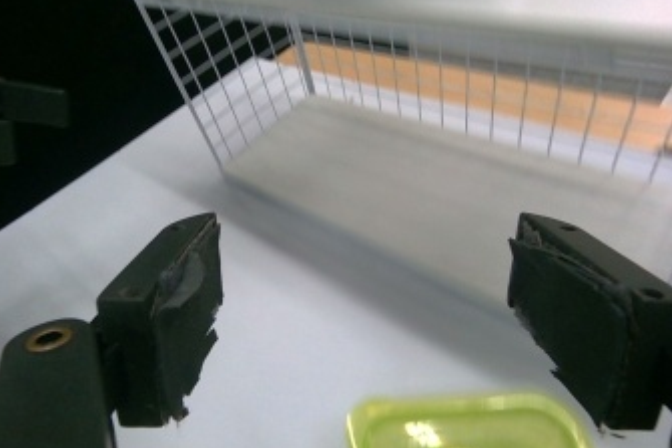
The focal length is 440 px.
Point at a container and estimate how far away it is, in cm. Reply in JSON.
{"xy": [472, 428], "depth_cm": 21.4}
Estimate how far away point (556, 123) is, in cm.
40.8
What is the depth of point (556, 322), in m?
0.081
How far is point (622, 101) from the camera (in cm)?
41.3
